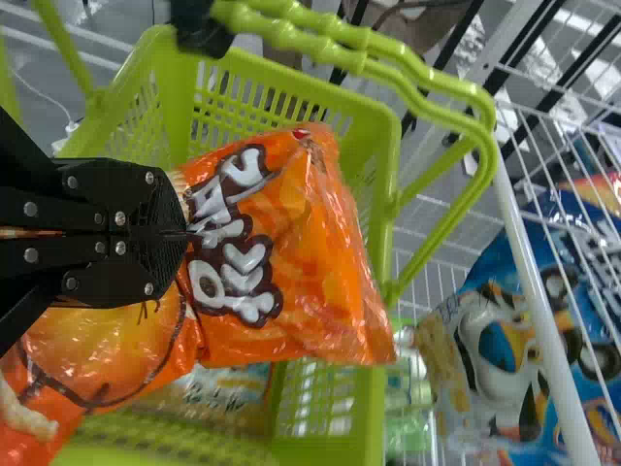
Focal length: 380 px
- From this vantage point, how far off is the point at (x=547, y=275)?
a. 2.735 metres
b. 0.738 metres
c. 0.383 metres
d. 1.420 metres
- c.
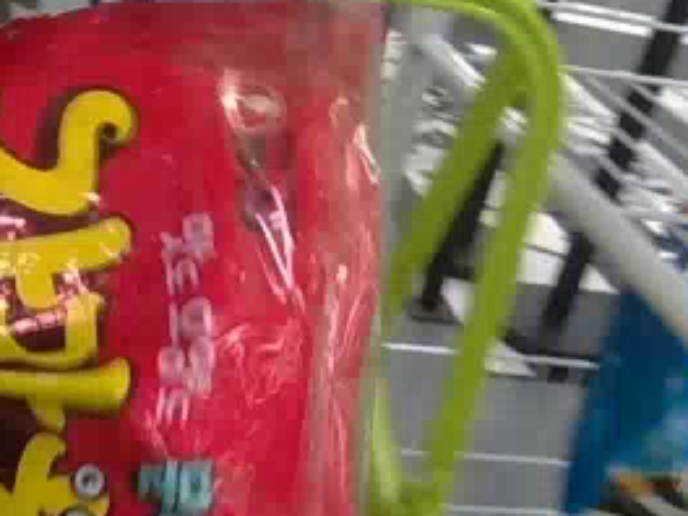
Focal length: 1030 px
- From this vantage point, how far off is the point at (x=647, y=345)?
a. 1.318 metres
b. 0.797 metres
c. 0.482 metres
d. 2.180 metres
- c.
